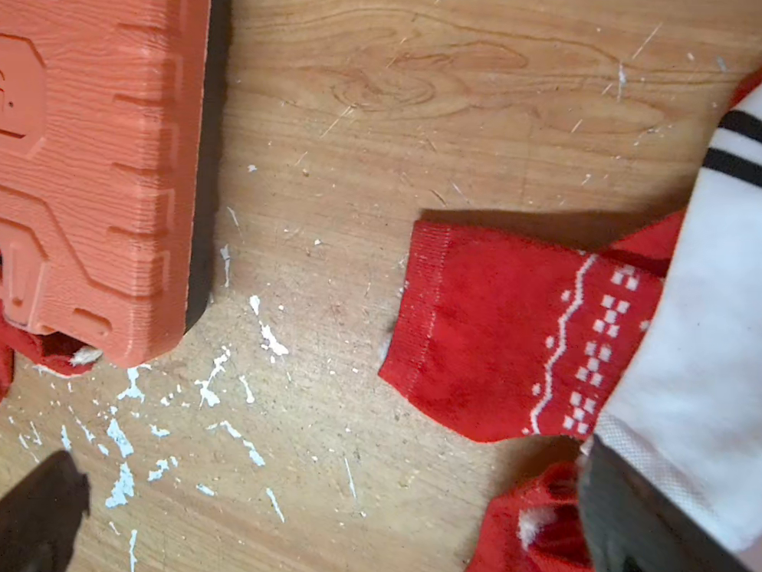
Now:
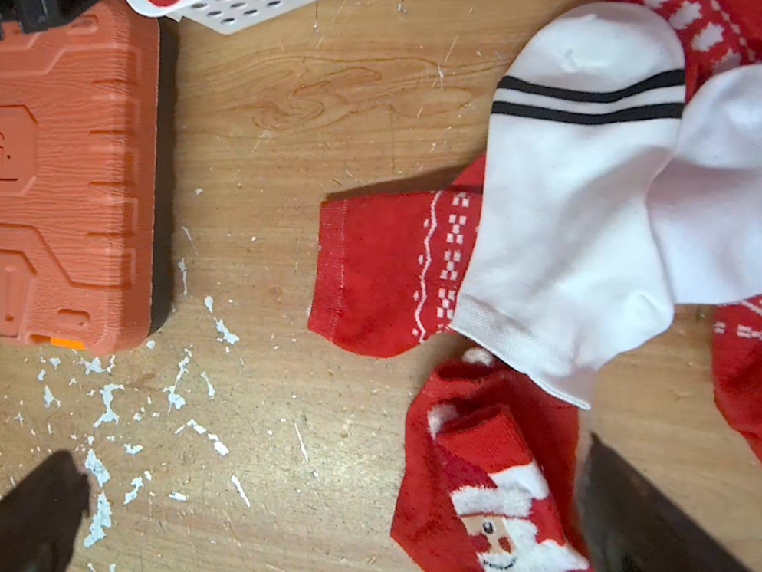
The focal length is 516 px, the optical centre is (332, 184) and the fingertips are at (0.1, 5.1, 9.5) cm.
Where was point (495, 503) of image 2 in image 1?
out of view
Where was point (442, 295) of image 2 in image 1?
[575, 402]
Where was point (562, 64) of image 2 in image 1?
out of view
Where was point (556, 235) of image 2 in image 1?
out of view
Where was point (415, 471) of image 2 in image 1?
[489, 561]
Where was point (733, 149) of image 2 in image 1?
out of view
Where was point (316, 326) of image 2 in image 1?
[389, 376]
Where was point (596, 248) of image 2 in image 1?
out of view
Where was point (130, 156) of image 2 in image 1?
[167, 135]
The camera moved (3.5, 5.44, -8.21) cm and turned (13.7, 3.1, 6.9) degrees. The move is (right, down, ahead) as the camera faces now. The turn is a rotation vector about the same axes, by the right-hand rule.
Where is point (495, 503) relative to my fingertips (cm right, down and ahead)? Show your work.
In image 1: out of view, so can't triangulate
Depth ~ 24.2 cm
Right of the camera ~ 7.7 cm
Down from the camera ~ 14.0 cm
Offset = (right, down, depth) - fingertips = (7.7, 14.0, 24.2) - (0.1, 5.1, 9.5) = (7.6, 8.9, 14.7) cm
Between the fingers? no
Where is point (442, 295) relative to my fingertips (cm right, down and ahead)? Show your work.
In image 1: (575, 402)
Lens distortion: small
With the camera's turn undone = (575, 402) rotated by (-13.7, -3.1, -6.9) degrees = (606, 523)
Parallax in y = 523 - 295 = 228 px
Pixels from centre = 523 - 184 = 339 px
Depth = (focal length * move down - pixels from centre * move ahead) / parallax = (516 * 5.44 - 339 * (-8.21)) / 228 = (2807.04 - (-2783.19)) / 228 = 5590.23 / 228 = 24.5 cm
Right of the camera ~ 5.2 cm
Down from the camera ~ 4.9 cm
Offset = (right, down, depth) - fingertips = (5.2, 4.9, 24.5) - (0.1, 5.1, 9.5) = (5.1, -0.2, 15.0) cm
Between the fingers? no
